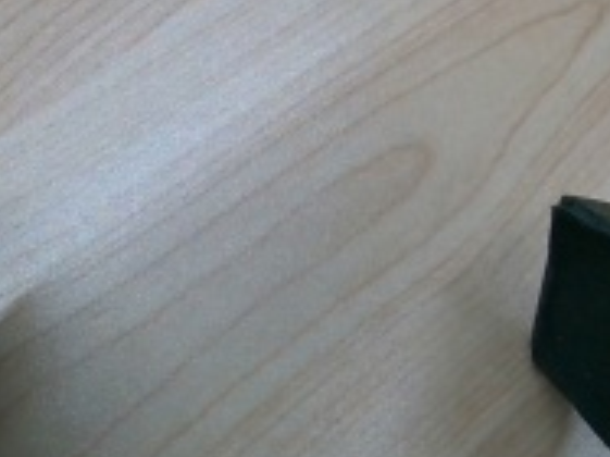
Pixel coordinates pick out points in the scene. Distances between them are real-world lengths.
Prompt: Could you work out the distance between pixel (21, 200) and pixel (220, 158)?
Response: 3.3 cm

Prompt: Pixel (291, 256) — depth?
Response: 11.1 cm

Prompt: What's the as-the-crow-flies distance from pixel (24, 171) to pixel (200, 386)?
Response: 4.6 cm

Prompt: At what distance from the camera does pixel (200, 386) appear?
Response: 10.3 cm

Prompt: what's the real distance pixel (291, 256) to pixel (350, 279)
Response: 1.0 cm

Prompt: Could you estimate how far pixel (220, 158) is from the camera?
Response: 11.6 cm

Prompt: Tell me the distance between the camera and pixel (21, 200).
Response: 11.0 cm

